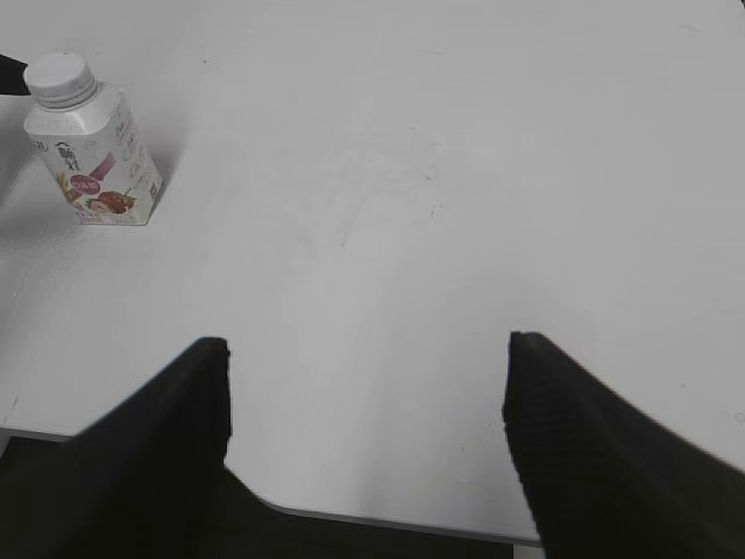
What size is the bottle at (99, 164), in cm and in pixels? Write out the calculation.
True size ~ 12.6 cm
Edges: (45, 56), (130, 225)
Size in the image = sqrt((130 - 45)**2 + (225 - 56)**2) = 189 px
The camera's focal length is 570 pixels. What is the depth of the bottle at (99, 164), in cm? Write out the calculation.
Depth = focal length * true size / size in the image = 570 * 12.6 / 189 = 38.0 cm
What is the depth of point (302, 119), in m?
0.512
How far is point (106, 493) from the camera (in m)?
0.068
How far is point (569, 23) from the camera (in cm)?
58.6
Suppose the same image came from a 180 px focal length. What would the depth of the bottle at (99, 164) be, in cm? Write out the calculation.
Depth = focal length * true size / size in the image = 180 * 12.6 / 189 = 12.0 cm
